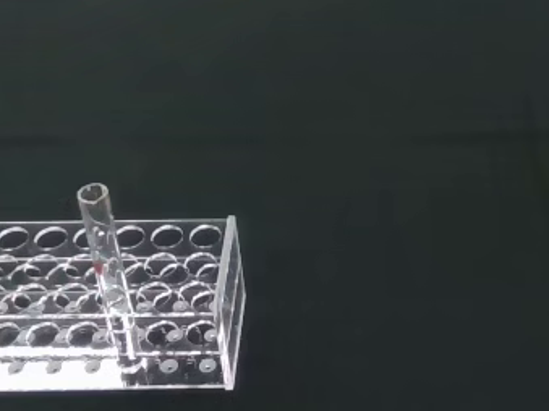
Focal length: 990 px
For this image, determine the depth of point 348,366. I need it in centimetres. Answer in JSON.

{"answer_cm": 64}

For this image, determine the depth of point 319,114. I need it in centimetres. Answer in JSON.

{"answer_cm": 84}

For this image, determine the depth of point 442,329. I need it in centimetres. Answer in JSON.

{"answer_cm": 66}

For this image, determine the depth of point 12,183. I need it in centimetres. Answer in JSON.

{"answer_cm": 80}

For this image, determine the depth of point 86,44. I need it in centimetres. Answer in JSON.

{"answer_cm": 94}

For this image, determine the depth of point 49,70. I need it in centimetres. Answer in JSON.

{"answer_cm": 91}

